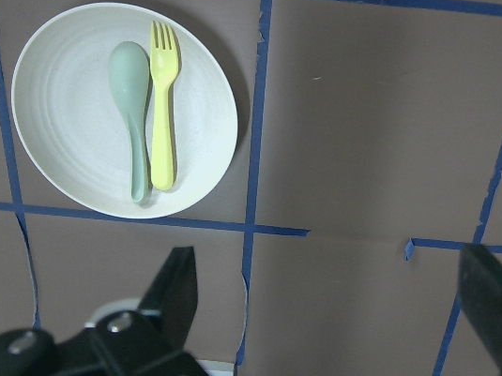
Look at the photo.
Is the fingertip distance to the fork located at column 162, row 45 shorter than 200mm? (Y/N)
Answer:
N.
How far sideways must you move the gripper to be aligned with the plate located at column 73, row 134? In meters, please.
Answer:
Left by 0.226m.
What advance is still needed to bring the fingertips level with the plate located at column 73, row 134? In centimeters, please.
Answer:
25.5cm.
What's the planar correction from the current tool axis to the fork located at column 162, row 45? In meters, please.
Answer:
Left by 0.129m, up by 0.081m.
